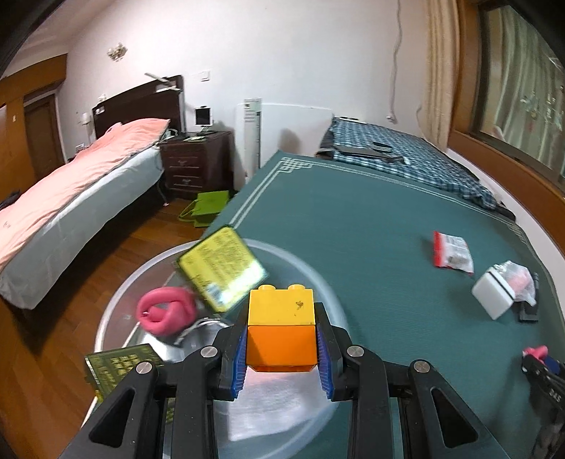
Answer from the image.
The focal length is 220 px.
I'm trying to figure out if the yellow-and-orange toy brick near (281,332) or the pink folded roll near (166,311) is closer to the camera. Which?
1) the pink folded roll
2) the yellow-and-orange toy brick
2
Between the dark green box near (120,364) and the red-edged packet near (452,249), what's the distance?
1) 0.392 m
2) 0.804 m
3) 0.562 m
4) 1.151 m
1
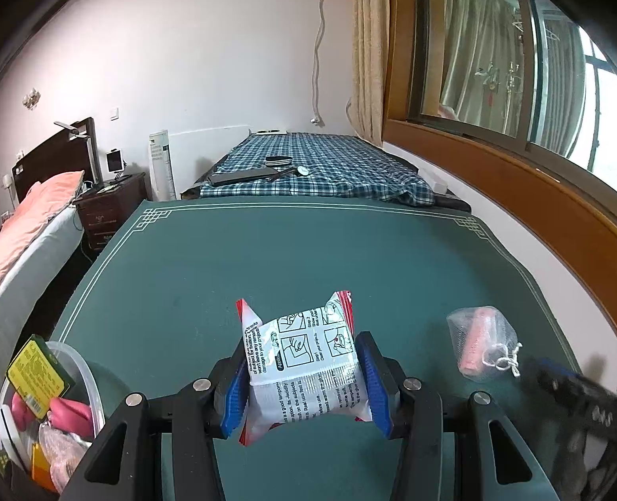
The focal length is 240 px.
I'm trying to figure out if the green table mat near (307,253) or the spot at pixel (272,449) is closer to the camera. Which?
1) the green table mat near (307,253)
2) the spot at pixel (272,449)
2
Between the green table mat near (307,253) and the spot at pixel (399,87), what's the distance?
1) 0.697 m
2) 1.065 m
2
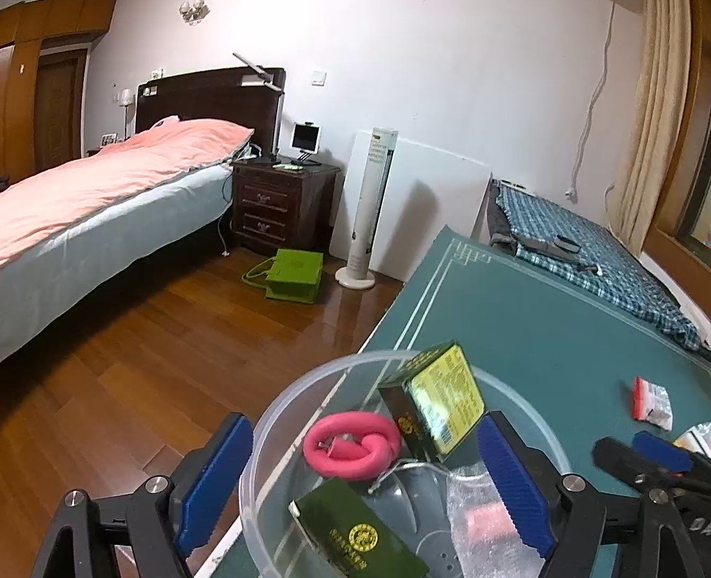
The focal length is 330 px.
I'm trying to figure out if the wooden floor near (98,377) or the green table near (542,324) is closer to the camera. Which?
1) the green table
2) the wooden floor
1
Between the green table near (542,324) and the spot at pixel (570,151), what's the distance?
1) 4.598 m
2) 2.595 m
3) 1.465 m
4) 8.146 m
3
